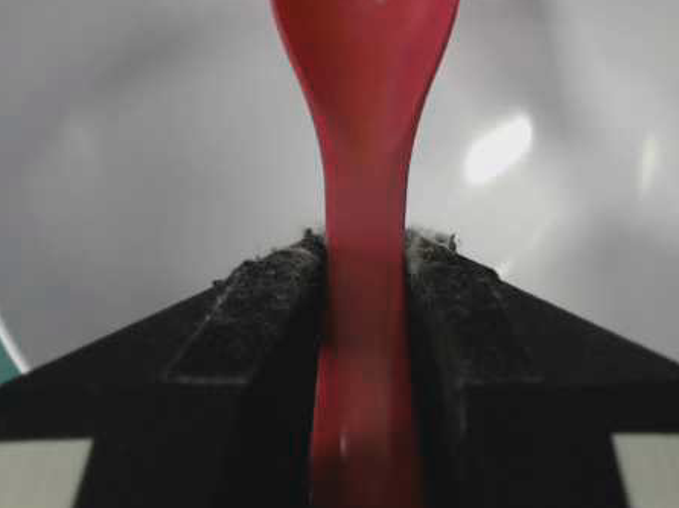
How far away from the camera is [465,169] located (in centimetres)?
21.9

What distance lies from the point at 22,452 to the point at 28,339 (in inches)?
4.74

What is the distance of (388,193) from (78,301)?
78 mm

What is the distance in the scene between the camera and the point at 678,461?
7.9 centimetres

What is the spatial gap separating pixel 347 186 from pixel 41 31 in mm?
72

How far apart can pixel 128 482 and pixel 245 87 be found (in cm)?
15.5

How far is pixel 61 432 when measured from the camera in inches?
3.35

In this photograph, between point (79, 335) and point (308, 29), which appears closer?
point (308, 29)

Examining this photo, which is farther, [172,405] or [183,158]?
[183,158]

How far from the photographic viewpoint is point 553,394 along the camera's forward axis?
0.090 metres

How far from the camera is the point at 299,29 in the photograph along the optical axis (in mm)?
173

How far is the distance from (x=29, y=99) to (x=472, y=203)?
0.313 ft

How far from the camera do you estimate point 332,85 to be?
17.1 centimetres

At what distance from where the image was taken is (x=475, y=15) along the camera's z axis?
8.11 inches

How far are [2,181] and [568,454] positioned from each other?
0.145 metres

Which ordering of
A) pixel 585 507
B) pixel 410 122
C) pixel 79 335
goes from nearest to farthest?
pixel 585 507 → pixel 410 122 → pixel 79 335

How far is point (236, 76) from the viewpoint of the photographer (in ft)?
0.726

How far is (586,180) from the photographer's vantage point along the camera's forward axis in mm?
204

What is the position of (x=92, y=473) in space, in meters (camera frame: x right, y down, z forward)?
(-0.020, 0.017, 0.080)

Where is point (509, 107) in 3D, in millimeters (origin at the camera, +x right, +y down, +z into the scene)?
(37, -32, 213)

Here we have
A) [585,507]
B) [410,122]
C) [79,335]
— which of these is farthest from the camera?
[79,335]

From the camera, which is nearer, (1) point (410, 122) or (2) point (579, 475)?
(2) point (579, 475)

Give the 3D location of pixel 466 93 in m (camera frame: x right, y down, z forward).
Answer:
(0.028, -0.035, 0.216)
